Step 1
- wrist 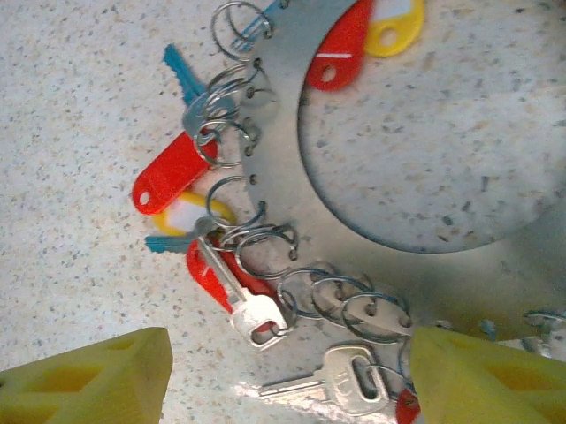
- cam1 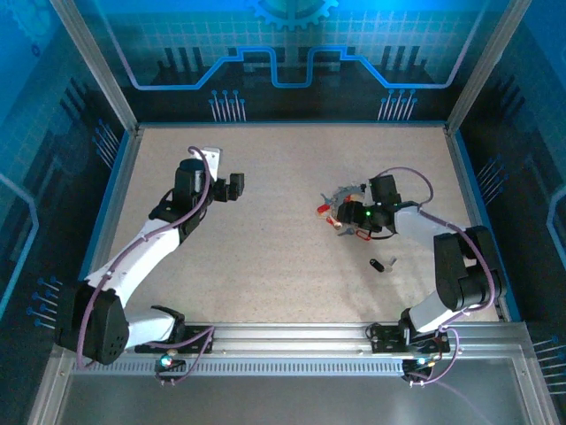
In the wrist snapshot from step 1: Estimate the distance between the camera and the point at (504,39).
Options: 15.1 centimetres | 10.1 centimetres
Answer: 10.1 centimetres
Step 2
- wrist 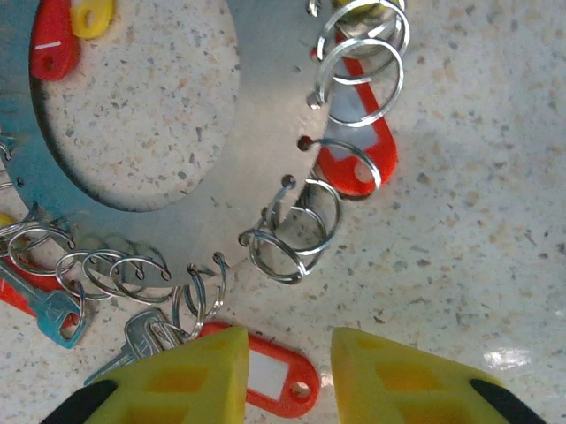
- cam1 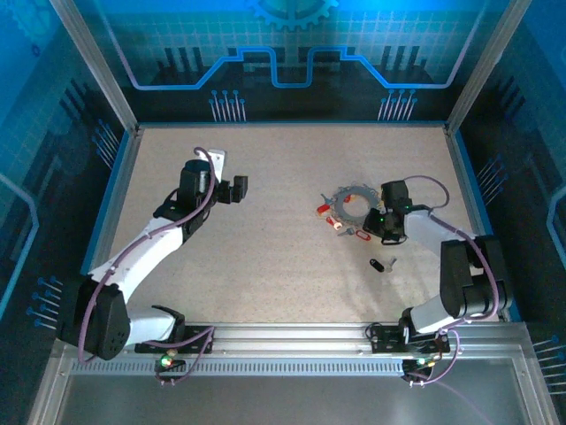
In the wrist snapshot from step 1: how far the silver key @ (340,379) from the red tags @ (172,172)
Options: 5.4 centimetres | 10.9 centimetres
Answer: 10.9 centimetres
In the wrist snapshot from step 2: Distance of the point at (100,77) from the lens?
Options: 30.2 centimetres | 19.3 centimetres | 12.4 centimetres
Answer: 12.4 centimetres
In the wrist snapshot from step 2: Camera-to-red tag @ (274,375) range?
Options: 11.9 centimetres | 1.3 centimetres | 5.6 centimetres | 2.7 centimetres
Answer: 11.9 centimetres
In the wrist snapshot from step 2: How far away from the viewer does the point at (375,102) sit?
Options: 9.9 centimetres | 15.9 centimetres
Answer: 9.9 centimetres
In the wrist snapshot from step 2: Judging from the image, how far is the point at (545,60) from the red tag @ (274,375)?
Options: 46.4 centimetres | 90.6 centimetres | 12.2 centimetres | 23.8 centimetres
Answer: 12.2 centimetres
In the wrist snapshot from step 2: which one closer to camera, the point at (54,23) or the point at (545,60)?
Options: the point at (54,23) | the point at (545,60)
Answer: the point at (545,60)
